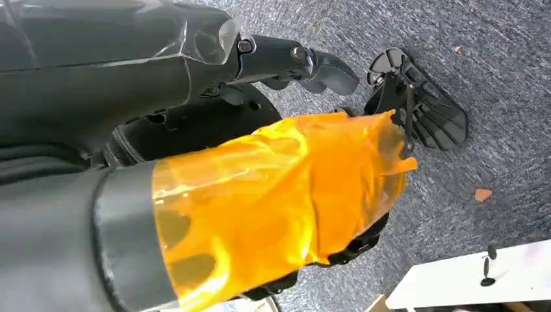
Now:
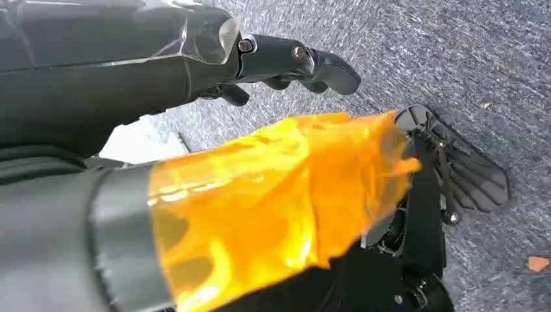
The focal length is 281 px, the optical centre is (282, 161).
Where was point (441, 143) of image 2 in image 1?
[411, 85]
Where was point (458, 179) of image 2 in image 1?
[424, 119]
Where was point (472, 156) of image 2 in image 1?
[439, 98]
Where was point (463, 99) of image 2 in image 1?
[437, 42]
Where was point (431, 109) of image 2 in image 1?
[406, 52]
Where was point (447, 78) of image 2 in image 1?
[424, 21]
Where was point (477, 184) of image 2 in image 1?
[441, 124]
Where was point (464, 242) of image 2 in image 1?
[425, 179]
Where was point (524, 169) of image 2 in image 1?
[482, 110]
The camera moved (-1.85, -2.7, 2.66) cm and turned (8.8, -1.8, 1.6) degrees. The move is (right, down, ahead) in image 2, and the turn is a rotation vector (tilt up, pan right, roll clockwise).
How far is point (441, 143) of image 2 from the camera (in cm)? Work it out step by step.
Same point in image 1: (411, 85)
Lens distortion: small
With the camera's turn undone = (411, 85) rotated by (-8.8, 1.8, -1.6) degrees = (416, 125)
Disparity in x = 416 − 441 = -25 px
Pixels from centre = 416 − 282 = 134 px
Depth = (focal length × move right − pixels from centre × move ahead) ÷ disparity = (281 × (-1.85) − 134 × 2.66) ÷ (-25) = (-519.85 − 356.44) ÷ (-25) = -876.29 ÷ (-25) = 35.1 cm
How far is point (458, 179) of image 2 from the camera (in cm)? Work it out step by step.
Same point in image 1: (424, 119)
Lens distortion: small
With the camera's turn undone = (424, 119) rotated by (-8.8, 1.8, -1.6) degrees = (433, 158)
Disparity in x = 433 − 458 = -25 px
Pixels from centre = 433 − 282 = 151 px
Depth = (focal length × move right − pixels from centre × move ahead) ÷ disparity = (281 × (-1.85) − 151 × 2.66) ÷ (-25) = (-519.85 − 401.66) ÷ (-25) = -921.51 ÷ (-25) = 36.9 cm
